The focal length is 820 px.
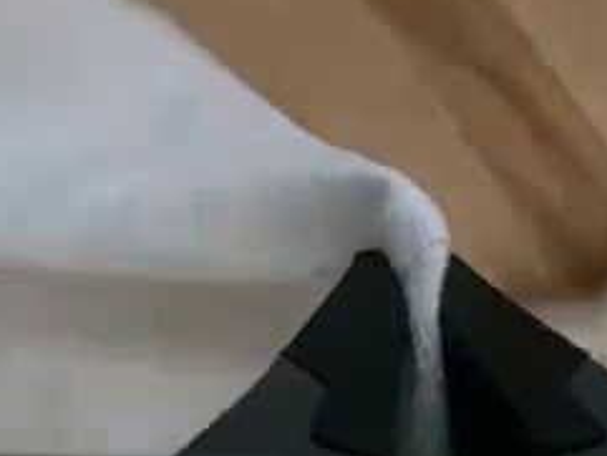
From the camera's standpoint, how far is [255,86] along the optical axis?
12.50 inches

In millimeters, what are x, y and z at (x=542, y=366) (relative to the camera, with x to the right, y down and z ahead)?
(21, 12, 73)

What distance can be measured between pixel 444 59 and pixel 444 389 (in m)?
0.26

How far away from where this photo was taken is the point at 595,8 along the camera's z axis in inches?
12.82

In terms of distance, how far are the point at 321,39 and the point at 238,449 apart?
273mm

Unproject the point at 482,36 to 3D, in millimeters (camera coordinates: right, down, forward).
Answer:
(73, -78, 323)

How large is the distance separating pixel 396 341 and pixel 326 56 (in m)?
0.25

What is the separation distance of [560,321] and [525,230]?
4.4 cm

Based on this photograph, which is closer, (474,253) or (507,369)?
(507,369)

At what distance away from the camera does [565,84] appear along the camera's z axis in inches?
12.88

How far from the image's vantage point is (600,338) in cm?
29.4

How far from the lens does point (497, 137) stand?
327 mm

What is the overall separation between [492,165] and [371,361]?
26.5 centimetres

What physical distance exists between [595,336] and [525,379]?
0.24 metres

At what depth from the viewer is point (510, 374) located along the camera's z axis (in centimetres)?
7.2

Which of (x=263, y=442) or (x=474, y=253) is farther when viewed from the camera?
(x=474, y=253)

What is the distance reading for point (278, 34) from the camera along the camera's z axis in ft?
1.04

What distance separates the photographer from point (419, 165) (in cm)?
32.5

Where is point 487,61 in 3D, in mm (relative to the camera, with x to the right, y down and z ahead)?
(75, -68, 324)

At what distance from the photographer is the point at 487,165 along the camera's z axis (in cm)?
32.7

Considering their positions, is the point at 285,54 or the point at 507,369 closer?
the point at 507,369
